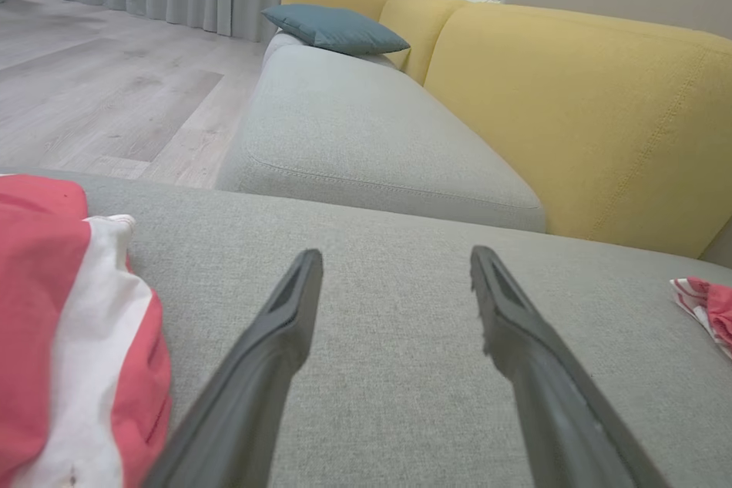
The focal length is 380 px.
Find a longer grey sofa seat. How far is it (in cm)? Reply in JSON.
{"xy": [398, 412], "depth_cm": 20.0}
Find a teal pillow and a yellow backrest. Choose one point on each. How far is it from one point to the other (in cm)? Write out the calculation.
Teal pillow: at (337, 30), depth ≈ 148.1 cm
Yellow backrest: at (631, 111), depth ≈ 60.1 cm
Gap across the image ≈ 85.0 cm
Depth gap = 148.1 − 60.1 = 88.0 cm
Total distance = √(gap across the image² + depth gap²) = √(85.0² + 88.0²) = 122.3 cm
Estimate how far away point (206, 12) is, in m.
3.058
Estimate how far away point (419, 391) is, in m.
0.213
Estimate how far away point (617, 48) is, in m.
0.658
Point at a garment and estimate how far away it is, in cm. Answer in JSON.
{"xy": [35, 365], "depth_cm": 14.4}
